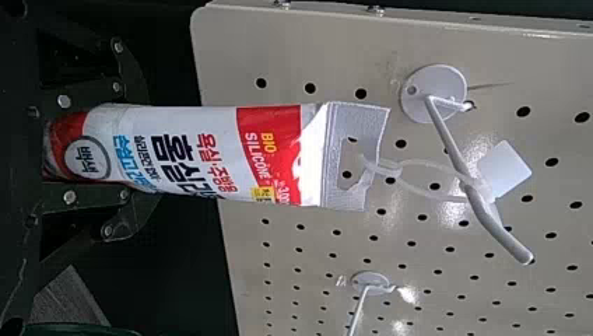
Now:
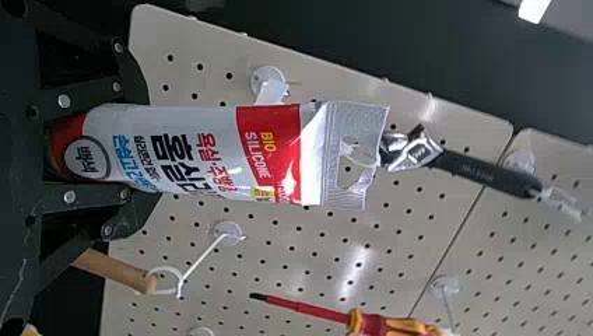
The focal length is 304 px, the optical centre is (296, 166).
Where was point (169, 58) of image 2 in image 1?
[260, 83]
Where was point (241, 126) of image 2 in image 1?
moved
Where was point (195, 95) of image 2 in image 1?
hidden
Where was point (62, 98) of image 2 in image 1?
on the gripper
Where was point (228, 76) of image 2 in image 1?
[360, 94]
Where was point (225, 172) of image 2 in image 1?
moved
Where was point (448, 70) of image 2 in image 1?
out of view
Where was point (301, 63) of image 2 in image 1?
[505, 47]
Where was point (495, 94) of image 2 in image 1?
out of view
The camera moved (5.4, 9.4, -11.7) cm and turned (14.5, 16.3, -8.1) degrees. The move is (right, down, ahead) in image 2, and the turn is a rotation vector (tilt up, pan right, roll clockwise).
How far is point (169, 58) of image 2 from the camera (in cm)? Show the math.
Match in image 1: (260, 83)
Lens distortion: small
Corrected for the turn = (260, 83) rotated by (-14.5, -16.3, 8.1) degrees = (177, 149)
Shift in y = 149 - 58 = 91 px
Pixels from centre = 149 - 166 = -17 px
Depth = (focal length × move down - pixels from centre × move ahead) / shift = (304 × 9.4 - (-17) × (-11.7)) / 91 = (2857.6 - 198.9) / 91 = 2658.7 / 91 = 29.2 cm
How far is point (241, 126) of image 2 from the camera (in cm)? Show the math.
Match in image 1: it moved, so can't triangulate
Estimated depth ≈ 9.3 cm
